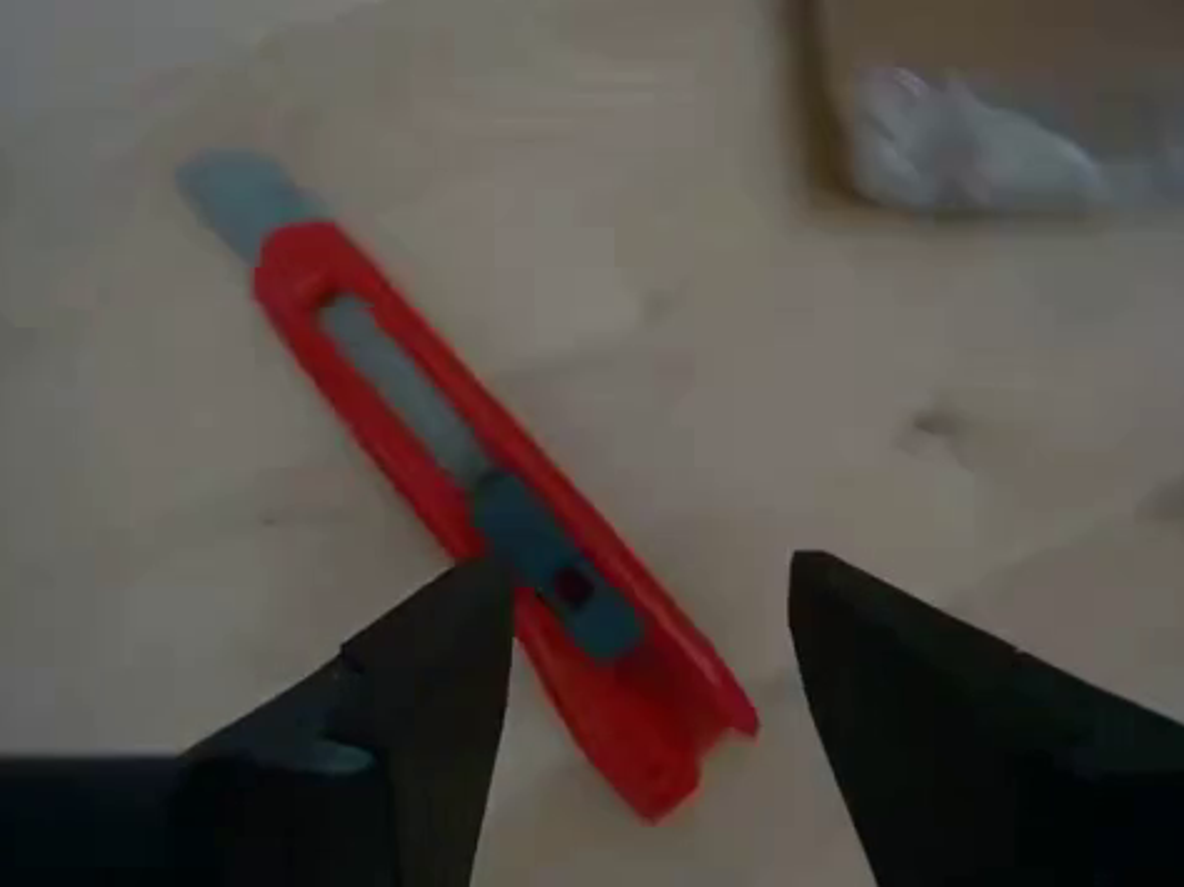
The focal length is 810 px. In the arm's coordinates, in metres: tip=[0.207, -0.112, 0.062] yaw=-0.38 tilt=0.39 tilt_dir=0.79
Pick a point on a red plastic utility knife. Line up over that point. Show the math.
Red plastic utility knife: at (488, 475)
Going straight down, the gripper lands at: (589, 540)
Error right in the image ~ -0.020 m
Error up in the image ~ 0.012 m
Image right, in the arm's axes = (cos(yaw), sin(yaw)) = (cos(-0.38), sin(-0.38)) = (0.929, -0.371)
Image up, in the arm's axes = (-sin(yaw), cos(yaw)) = (0.371, 0.929)
Move = error right * image right + error up * image up = -0.020 * (0.929, -0.371) + 0.012 * (0.371, 0.929) = (-0.014, 0.019) m
Goal = tip + move = (0.207, -0.112) + (-0.014, 0.019) = (0.193, -0.093) m
Distance to move = sqrt((-0.014)**2 + 0.019**2) = 0.024 m
Lined up already (within 0.02 m)? 0.024 >= 0.02, so no
